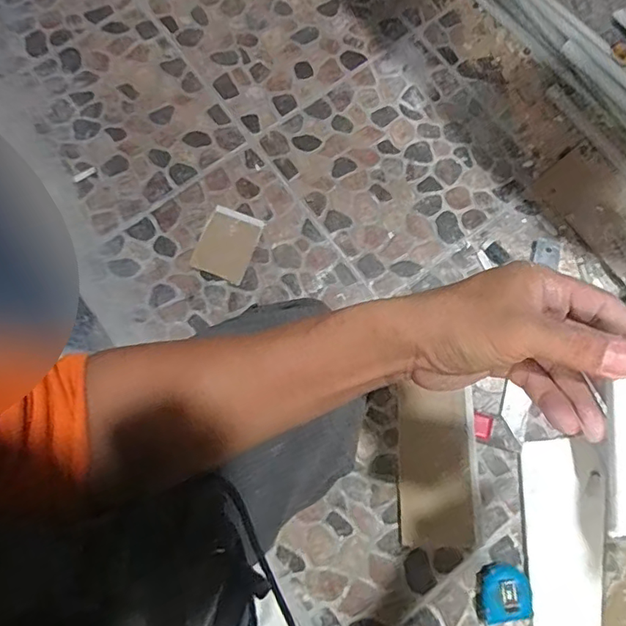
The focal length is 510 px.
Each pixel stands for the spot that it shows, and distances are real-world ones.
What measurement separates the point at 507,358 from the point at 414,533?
0.481 metres

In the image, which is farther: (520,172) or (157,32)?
(157,32)

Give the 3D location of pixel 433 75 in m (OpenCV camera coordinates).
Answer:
(0.200, -0.391, 0.793)

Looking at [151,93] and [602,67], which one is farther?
[151,93]

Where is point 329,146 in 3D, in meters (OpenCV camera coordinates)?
(0.028, -0.267, 0.791)

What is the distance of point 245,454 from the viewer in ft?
1.295

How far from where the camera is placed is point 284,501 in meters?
0.416

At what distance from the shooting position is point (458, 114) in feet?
2.560

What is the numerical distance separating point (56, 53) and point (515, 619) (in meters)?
1.065

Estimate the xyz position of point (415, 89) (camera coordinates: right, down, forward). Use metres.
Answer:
(0.168, -0.366, 0.789)

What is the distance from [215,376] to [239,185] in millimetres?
531

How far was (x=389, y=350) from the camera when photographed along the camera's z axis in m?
0.300

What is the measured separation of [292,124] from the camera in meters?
0.800

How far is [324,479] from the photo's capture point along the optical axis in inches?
16.84

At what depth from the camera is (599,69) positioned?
703mm

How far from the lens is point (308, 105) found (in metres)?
0.803

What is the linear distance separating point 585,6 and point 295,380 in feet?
2.901

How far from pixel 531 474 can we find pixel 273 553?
35.5 cm

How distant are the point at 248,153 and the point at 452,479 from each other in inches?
21.99

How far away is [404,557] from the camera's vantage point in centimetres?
67.9
